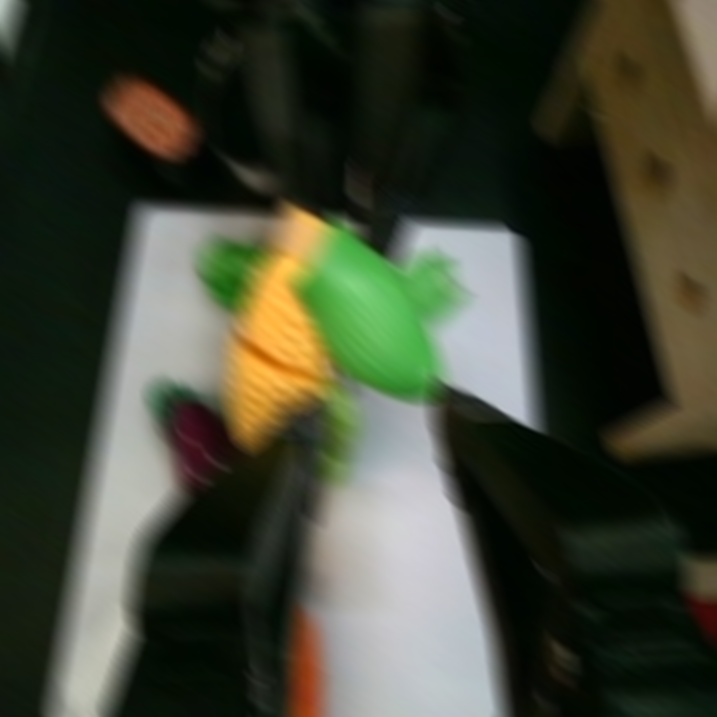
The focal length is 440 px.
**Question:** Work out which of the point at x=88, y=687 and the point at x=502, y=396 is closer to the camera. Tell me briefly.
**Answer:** The point at x=88, y=687, by the look of it.

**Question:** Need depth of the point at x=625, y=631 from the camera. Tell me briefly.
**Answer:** 2.7 inches or so.

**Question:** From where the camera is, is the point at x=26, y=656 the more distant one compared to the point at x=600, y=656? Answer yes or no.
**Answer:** yes

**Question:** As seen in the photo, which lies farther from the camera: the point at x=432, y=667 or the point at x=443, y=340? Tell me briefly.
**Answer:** Probably the point at x=443, y=340.

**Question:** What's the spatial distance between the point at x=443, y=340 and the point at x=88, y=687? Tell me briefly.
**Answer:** I get 9.5 inches.

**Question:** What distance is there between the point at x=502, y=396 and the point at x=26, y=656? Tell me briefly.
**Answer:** Roughly 11.2 inches.

